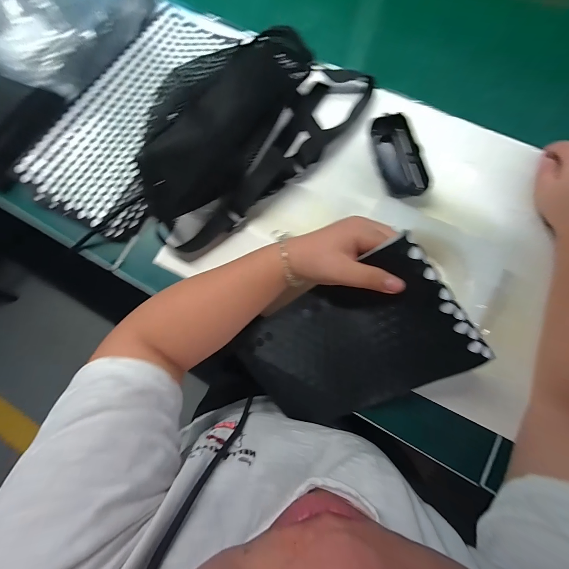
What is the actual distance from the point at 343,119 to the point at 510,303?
307 millimetres

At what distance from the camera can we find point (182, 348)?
11.35 inches

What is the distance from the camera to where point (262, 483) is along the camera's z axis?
0.235 metres

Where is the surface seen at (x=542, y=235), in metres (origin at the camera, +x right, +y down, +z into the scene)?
(0.290, -0.056, 0.322)

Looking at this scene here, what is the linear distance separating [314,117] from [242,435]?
39.7cm

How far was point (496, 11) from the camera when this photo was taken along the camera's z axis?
593 mm

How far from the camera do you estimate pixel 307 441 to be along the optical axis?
292mm

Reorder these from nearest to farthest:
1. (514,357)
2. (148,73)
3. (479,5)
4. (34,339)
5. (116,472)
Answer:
(116,472) < (514,357) < (148,73) < (479,5) < (34,339)

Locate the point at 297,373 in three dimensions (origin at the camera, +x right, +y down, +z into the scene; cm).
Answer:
(1.4, 9.6, 30.8)

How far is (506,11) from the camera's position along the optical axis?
58.0 centimetres

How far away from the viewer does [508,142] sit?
0.354 meters

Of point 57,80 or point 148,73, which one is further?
point 148,73

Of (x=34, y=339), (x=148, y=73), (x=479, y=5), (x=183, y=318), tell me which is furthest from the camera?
(x=34, y=339)

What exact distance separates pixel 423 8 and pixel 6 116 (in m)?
0.880

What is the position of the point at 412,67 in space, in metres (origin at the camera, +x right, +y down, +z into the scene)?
(0.330, -0.558, 0.735)

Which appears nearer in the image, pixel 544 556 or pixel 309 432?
pixel 544 556

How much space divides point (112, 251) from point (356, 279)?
0.300m

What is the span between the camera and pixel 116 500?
0.170m

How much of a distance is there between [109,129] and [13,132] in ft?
0.358

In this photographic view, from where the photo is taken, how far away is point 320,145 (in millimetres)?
360

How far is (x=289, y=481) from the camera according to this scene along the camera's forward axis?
242 mm

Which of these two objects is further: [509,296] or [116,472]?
[509,296]

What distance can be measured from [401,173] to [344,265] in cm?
19.6
